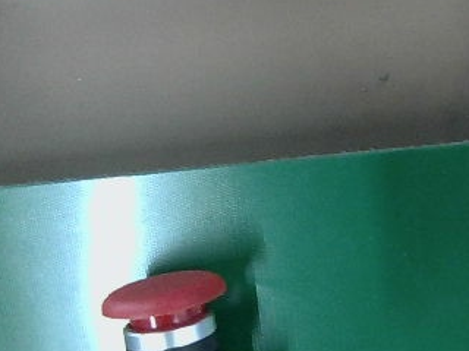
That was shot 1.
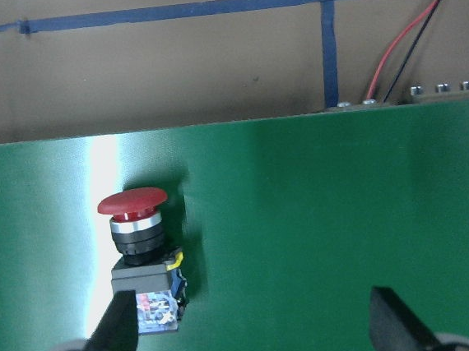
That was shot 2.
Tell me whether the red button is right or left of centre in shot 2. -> left
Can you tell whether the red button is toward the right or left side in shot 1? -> left
